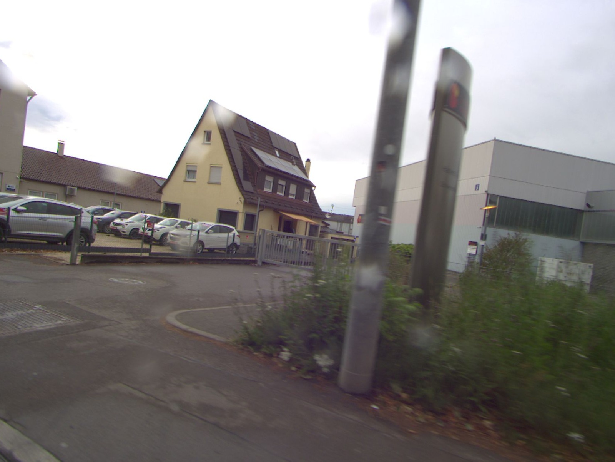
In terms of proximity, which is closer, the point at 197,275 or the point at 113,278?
the point at 113,278

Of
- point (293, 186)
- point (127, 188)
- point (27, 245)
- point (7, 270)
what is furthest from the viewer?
point (127, 188)

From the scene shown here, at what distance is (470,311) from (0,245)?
41.7 ft

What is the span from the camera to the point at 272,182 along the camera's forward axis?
30.6 m

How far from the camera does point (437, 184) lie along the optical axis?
4952mm

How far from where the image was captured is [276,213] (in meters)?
30.2

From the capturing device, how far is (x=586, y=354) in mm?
3998

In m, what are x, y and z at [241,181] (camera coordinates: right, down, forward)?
(-4.75, -3.44, 27.39)

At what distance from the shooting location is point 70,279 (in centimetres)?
765

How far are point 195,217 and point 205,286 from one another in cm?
2039

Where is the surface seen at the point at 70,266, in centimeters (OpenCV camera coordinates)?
(-627, 90, 986)

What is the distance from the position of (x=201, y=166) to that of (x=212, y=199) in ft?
9.24

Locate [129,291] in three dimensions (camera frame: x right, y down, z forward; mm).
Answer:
(-3494, 1133, 7319)

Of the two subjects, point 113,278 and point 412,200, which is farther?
point 412,200

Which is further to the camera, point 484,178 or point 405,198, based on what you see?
point 405,198

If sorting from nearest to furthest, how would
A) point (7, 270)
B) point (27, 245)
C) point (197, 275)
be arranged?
1. point (7, 270)
2. point (197, 275)
3. point (27, 245)

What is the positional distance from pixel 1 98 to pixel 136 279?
28.5 metres

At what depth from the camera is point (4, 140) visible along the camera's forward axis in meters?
28.2

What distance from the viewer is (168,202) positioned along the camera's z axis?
99.8ft

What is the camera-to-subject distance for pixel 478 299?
484cm

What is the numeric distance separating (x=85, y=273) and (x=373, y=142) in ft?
26.3

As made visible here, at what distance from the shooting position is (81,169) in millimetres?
37990

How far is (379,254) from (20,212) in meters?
13.0
